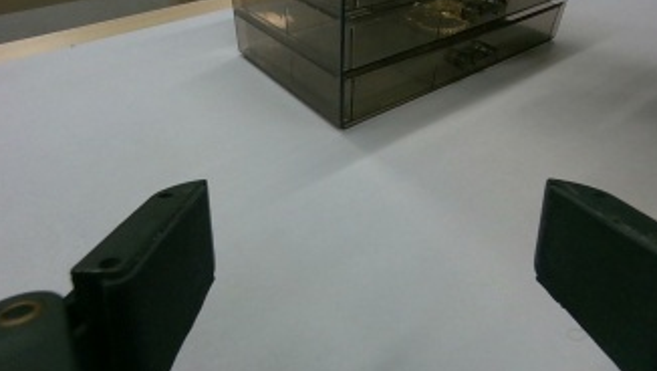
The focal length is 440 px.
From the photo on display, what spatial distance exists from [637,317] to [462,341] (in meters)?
0.102

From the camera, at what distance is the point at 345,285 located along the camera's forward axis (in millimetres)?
186

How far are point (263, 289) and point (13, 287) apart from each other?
0.342 feet

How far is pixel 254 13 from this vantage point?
296mm

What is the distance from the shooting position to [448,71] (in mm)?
302

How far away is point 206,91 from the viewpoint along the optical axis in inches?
12.05

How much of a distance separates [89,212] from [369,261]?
0.140 metres

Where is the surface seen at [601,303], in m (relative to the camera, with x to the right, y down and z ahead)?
(0.050, 0.022, 0.080)

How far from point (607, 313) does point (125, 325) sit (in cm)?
8.1

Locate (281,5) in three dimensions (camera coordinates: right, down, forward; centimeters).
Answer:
(-2.9, -11.1, 26.6)

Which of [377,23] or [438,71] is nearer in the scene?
[377,23]

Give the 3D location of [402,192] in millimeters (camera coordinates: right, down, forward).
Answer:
(38, 4, 229)

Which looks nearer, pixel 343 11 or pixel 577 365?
pixel 577 365

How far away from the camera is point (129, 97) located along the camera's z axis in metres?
0.300

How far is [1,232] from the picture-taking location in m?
0.209

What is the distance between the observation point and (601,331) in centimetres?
8.0

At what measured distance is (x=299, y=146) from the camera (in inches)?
10.18

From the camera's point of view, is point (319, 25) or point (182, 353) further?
point (319, 25)

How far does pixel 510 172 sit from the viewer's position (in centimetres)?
24.0

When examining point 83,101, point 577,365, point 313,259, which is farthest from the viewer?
point 83,101

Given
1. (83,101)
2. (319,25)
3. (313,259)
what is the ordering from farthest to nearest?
(83,101) → (319,25) → (313,259)

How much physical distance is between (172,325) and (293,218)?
0.138 meters

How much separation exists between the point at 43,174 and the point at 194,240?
201 millimetres
